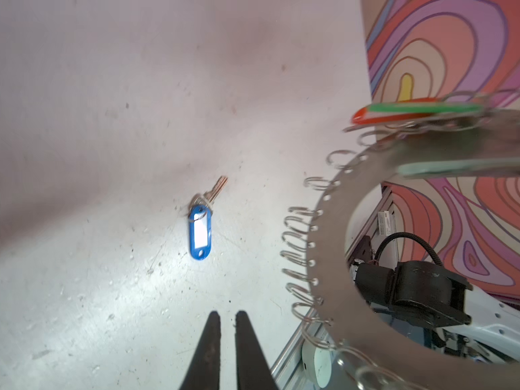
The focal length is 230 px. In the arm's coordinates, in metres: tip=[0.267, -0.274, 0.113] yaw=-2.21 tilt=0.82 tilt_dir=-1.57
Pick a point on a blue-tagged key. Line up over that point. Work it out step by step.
Blue-tagged key: pixel (200, 232)
Going straight down, the gripper lands at: (136, 266)
Offset right in the image ~ 0.058 m
Offset up in the image ~ 0.019 m
Image right, in the arm's axes = (cos(yaw), sin(yaw)) = (cos(-2.21), sin(-2.21)) = (-0.597, -0.803)
Image up, in the arm's axes = (-sin(yaw), cos(yaw)) = (0.803, -0.597)
Move = offset right * image right + offset up * image up = 0.058 * (-0.597, -0.803) + 0.019 * (0.803, -0.597) = (-0.019, -0.058) m
Target = tip + move = (0.267, -0.274) + (-0.019, -0.058) = (0.248, -0.332) m
Length of the move = sqrt((-0.019)**2 + (-0.058)**2) = 0.061 m
Already lined up (within 0.02 m)? 0.061 >= 0.02, so no
